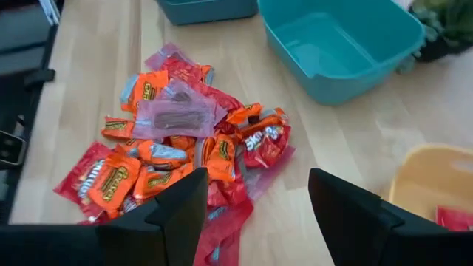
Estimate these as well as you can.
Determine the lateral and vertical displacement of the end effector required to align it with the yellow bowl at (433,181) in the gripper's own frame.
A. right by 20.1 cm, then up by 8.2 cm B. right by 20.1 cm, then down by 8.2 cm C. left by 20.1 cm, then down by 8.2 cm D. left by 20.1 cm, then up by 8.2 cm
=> B.
